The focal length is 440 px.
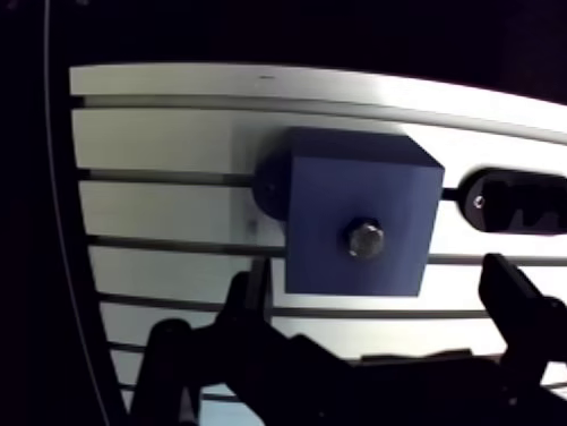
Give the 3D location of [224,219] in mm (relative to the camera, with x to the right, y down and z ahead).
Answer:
(-39, 4, 288)

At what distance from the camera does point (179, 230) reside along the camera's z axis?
0.292m

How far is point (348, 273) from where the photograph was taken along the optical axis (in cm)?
22.2

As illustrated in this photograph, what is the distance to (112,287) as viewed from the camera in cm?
31.1

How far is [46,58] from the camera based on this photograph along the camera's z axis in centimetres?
24.5

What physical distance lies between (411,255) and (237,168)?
0.122 meters

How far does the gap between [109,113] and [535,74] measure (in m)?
0.283

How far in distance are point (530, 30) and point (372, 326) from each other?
0.246 m

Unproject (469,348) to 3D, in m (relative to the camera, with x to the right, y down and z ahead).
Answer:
(0.158, 0.116, 0.335)

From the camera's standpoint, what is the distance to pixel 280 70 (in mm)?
250

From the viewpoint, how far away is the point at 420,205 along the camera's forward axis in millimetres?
208

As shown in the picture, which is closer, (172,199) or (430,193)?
(430,193)

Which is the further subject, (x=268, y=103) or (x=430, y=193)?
(x=268, y=103)

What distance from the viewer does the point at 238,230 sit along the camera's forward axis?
292 millimetres

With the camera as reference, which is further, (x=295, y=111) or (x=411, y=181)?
(x=295, y=111)

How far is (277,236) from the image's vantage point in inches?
11.53

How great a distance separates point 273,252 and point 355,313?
8.1cm

